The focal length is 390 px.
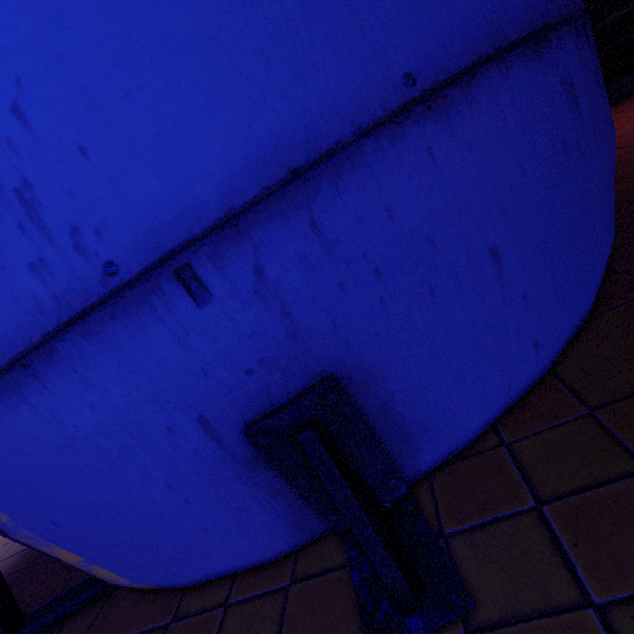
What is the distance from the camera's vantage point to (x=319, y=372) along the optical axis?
5.54ft

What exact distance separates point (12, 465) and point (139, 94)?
1769mm

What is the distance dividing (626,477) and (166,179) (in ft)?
7.16

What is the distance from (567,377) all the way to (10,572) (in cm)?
625

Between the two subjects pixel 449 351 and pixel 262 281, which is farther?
pixel 449 351

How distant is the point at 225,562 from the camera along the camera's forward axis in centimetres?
221

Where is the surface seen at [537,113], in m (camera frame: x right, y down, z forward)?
(1.07, -0.99, 1.98)

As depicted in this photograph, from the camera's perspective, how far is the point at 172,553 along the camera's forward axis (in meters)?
2.12

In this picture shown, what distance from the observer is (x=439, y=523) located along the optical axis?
1.90 meters

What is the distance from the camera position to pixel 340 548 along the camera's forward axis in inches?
82.6

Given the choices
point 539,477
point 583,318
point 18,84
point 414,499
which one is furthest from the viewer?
point 583,318

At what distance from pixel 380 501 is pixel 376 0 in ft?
7.58

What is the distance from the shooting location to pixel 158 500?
184cm

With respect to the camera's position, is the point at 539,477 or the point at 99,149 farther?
the point at 539,477

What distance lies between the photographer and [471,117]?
5.74 ft

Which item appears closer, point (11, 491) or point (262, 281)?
point (262, 281)

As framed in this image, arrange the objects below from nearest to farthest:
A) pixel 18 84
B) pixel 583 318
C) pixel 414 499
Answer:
pixel 18 84 → pixel 414 499 → pixel 583 318

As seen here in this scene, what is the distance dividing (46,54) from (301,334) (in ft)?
4.46

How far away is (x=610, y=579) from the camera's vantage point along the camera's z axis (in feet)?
4.41

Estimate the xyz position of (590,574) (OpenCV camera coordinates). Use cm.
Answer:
(97, 92, 139)

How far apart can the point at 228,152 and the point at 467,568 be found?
1944mm

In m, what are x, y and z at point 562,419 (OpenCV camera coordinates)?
(1.29, 0.54, 2.08)

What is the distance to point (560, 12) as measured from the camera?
7.07 ft
